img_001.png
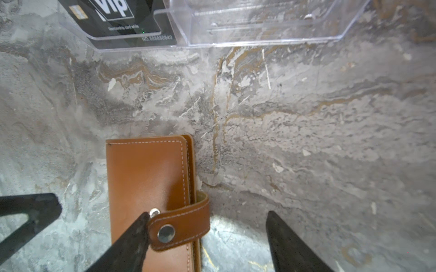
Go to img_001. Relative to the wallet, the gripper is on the right.
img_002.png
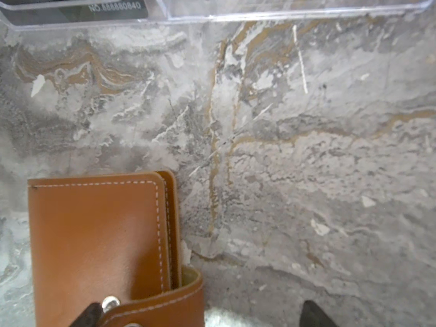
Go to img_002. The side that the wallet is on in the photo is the left.
